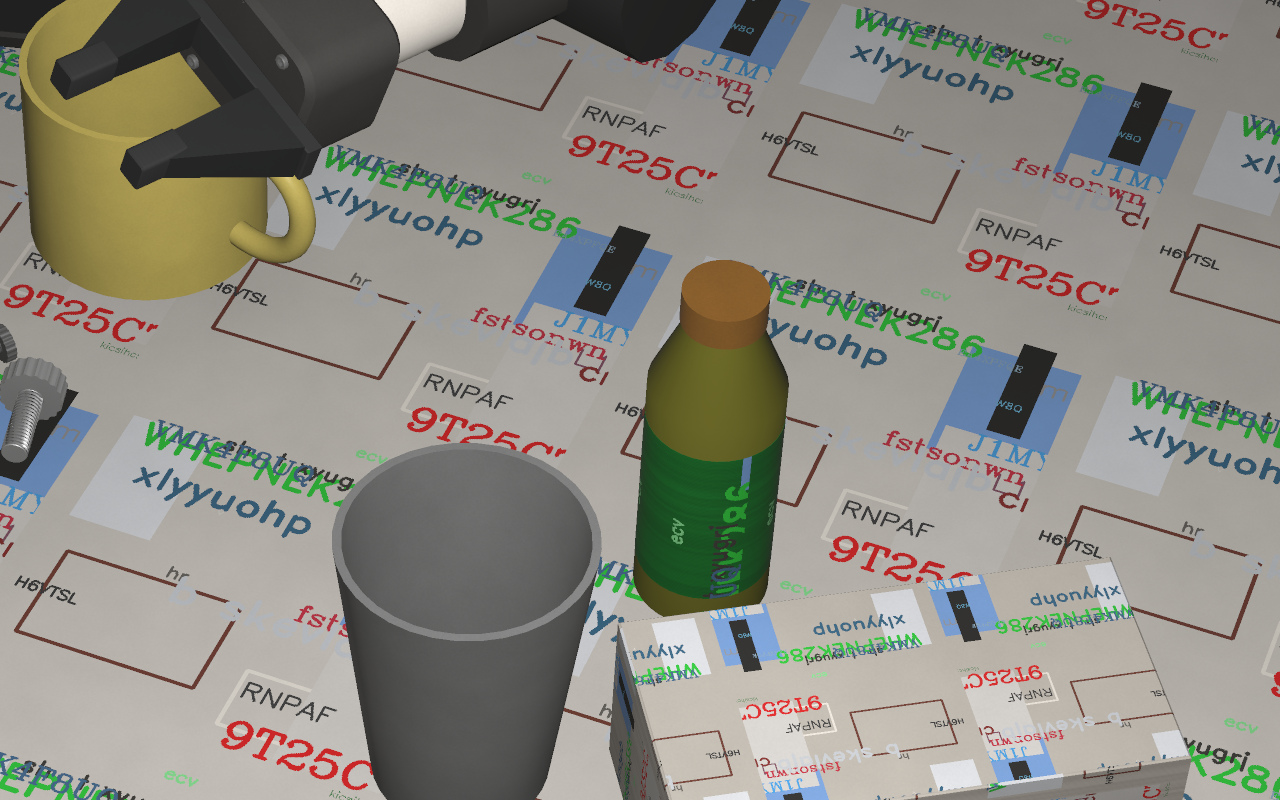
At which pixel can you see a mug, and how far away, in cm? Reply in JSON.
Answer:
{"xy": [99, 203], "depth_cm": 156.1}

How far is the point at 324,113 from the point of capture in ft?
4.42

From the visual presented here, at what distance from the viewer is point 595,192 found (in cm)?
164.9

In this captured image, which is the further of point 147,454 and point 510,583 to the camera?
point 147,454

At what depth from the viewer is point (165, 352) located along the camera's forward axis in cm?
157.5

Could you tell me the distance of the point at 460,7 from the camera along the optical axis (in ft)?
4.54

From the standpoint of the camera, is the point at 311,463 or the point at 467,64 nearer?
the point at 311,463

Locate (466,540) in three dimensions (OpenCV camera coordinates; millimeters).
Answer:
(-59, 47, 1417)

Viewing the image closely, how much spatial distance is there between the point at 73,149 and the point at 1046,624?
0.41 meters

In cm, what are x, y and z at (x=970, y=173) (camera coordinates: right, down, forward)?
(13.1, -9.0, 166.8)

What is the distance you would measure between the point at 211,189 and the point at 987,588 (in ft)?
1.13

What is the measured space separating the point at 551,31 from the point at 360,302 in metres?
0.18

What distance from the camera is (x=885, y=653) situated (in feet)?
4.58

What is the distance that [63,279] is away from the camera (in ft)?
5.25

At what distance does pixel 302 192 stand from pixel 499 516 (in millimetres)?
200

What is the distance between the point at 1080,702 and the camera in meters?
1.39

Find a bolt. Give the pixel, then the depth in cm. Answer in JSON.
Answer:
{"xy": [29, 402], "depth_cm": 153.1}

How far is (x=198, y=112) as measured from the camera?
1639mm

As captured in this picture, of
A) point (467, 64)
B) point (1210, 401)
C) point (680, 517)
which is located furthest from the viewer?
point (467, 64)
